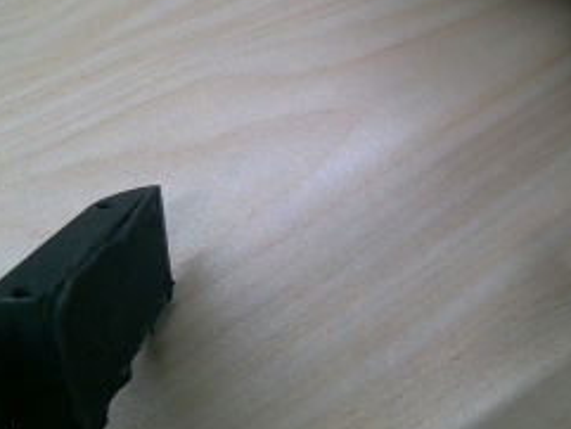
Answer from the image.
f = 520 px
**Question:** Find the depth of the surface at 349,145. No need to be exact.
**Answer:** 116 millimetres

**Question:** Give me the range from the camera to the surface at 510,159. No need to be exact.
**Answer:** 110 millimetres

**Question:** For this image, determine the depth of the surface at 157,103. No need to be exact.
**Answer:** 126 millimetres

